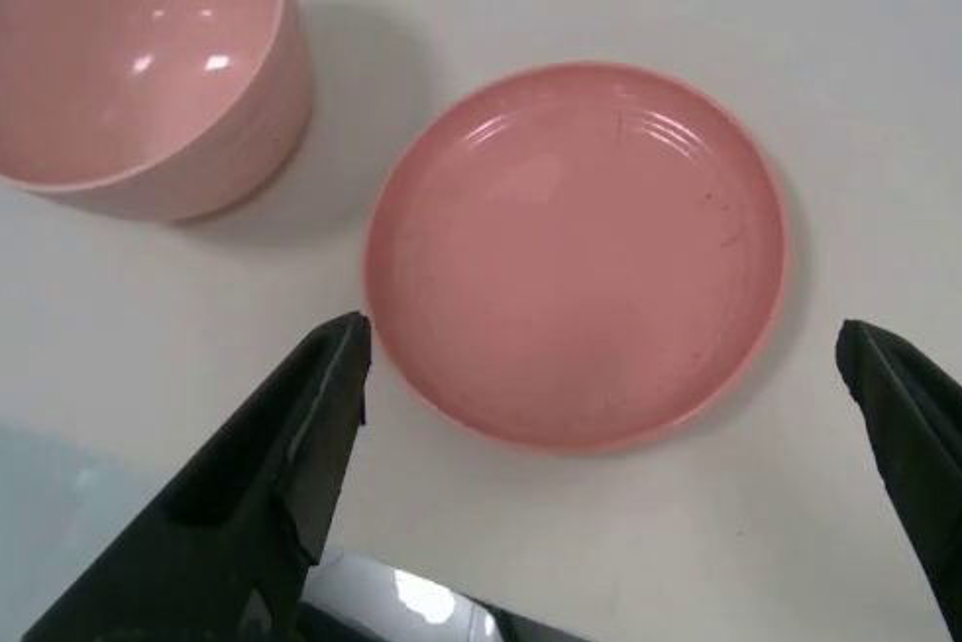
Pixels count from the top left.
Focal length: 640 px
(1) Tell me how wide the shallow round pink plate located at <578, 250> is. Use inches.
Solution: Looks like 7.1 inches.
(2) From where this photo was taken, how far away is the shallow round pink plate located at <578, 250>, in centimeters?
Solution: I'd say 29.7 centimeters.
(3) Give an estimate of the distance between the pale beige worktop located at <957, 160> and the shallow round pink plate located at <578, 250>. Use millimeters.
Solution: Approximately 181 millimeters.
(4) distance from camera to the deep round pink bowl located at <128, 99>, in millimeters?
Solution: About 319 millimeters.
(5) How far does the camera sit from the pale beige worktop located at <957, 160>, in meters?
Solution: Roughly 0.293 meters from the viewpoint.
